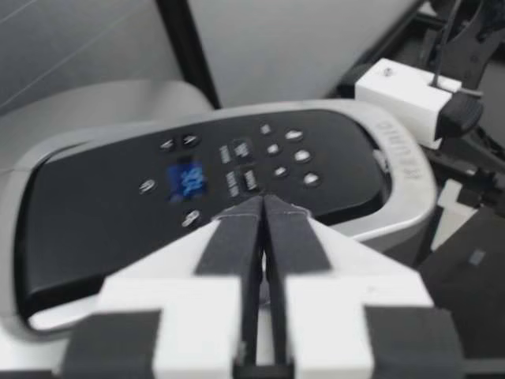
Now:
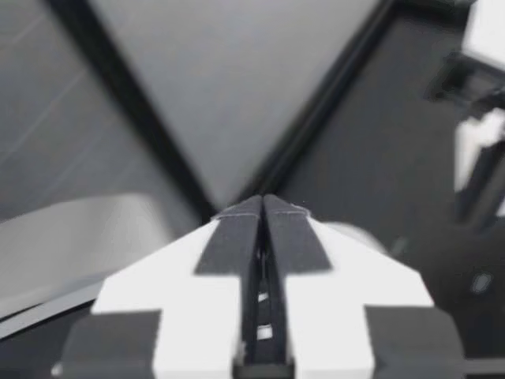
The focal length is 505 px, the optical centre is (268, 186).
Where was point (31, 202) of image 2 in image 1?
hidden
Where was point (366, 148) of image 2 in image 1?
hidden
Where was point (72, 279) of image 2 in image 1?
[144, 122]
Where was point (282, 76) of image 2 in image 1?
[318, 57]
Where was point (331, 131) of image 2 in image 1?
hidden
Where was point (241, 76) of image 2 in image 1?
[284, 44]
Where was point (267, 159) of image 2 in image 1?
hidden
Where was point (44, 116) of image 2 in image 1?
[121, 25]
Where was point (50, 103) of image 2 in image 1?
[128, 16]
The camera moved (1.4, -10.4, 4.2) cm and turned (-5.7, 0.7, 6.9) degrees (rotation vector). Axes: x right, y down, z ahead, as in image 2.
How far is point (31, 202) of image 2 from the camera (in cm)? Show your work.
Match in image 1: hidden, so can't triangulate
Estimated depth ≈ 35.7 cm
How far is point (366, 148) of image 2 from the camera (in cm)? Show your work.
Match in image 1: hidden, so can't triangulate
Estimated depth ≈ 58.6 cm
